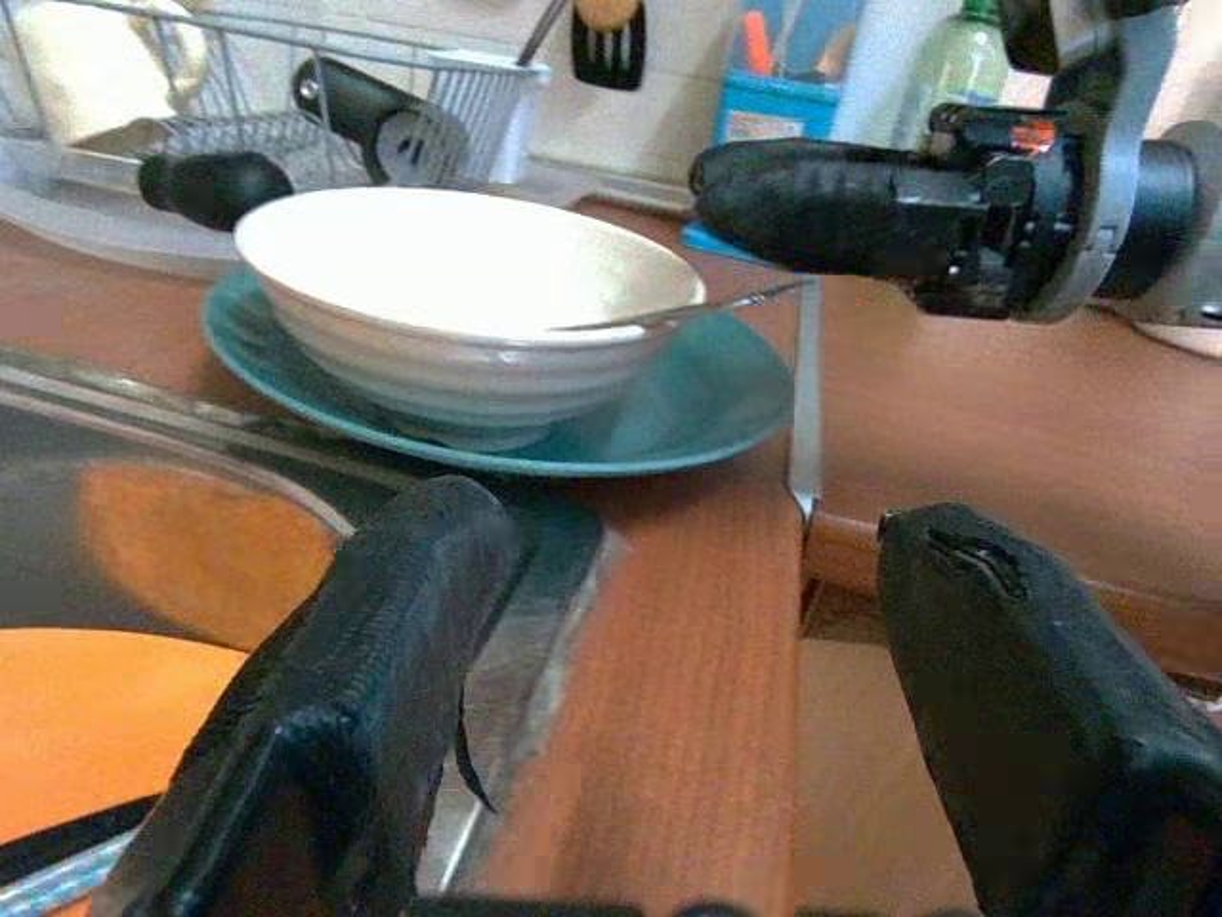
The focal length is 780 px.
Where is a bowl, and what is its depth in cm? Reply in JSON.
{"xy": [430, 297], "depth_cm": 33.7}
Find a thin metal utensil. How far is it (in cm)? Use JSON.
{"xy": [690, 310], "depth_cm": 25.5}
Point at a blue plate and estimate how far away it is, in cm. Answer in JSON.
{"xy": [715, 392], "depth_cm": 34.3}
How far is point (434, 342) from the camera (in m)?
0.215
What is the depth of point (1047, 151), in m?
0.221
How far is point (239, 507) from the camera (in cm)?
27.5
